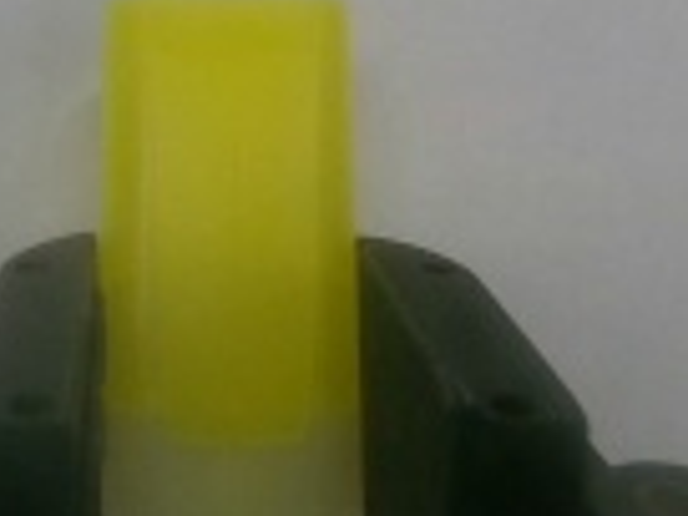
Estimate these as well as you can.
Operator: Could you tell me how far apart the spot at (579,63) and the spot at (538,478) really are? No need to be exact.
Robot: About 7 centimeters
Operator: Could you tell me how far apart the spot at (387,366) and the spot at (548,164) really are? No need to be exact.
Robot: About 5 centimeters
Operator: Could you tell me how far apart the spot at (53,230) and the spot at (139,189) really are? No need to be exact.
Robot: About 3 centimeters
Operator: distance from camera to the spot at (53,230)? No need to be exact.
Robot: About 12 centimeters
